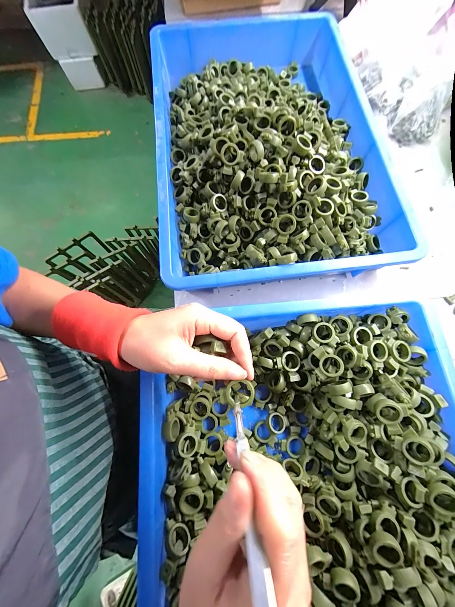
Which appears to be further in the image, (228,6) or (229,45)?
(228,6)

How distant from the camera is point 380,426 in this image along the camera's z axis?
252 mm

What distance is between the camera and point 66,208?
4.803ft

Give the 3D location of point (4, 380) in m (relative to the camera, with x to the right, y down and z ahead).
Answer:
(-0.176, 0.061, 0.174)

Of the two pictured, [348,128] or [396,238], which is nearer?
[396,238]

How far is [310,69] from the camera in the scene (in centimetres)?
48.7

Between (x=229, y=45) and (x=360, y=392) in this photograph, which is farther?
(x=229, y=45)

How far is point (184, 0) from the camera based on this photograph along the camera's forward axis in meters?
0.516

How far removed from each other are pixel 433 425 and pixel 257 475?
10.26 inches

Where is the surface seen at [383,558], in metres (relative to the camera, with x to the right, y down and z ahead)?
(0.155, 0.253, 0.213)

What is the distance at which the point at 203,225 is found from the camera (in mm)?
356

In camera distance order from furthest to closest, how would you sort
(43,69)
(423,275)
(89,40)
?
(43,69), (89,40), (423,275)

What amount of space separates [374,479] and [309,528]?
96 mm

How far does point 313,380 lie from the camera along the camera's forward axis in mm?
273

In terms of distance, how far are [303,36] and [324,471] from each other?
31.48 inches

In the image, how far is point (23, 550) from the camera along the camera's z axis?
5.77 inches

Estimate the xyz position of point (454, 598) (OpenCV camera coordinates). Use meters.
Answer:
(0.220, 0.286, 0.207)

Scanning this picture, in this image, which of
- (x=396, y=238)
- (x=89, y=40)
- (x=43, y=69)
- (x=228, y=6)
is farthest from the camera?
(x=43, y=69)

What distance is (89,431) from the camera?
25.7cm

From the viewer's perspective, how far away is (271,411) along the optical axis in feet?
0.985

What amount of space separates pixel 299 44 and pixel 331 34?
0.067m

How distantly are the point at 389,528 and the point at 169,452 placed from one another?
24.9cm

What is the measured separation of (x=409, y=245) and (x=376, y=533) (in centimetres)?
34.9
